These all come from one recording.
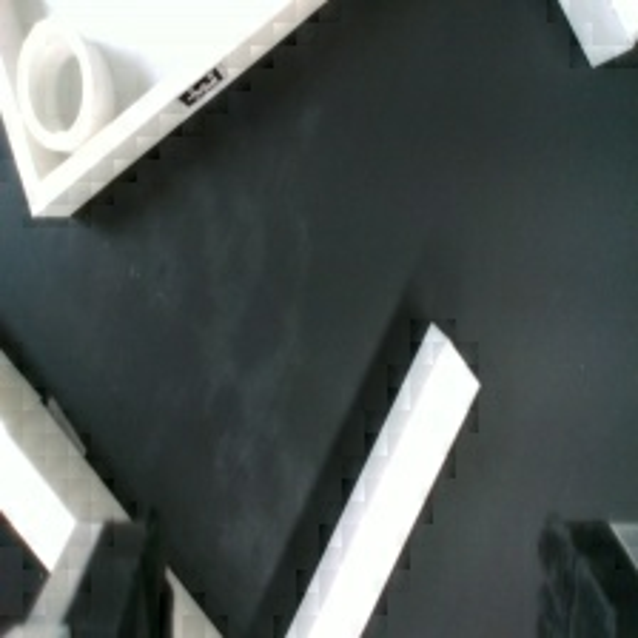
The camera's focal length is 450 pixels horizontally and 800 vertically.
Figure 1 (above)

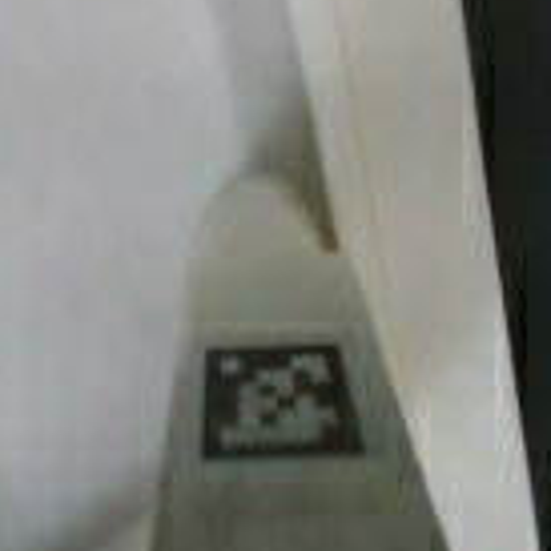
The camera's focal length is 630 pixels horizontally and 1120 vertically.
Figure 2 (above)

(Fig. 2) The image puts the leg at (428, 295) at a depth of 12.4 cm.
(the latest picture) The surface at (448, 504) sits 13.4 cm from the camera.
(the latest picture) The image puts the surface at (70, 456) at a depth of 15.2 cm.
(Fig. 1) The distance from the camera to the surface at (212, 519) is 25.0 cm.
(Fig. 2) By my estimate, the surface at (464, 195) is 12.0 cm from the camera.
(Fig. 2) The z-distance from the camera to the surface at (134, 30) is 13.4 cm.
